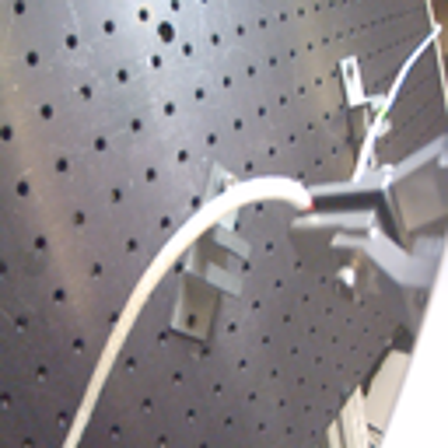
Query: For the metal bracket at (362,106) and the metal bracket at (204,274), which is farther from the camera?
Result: The metal bracket at (362,106).
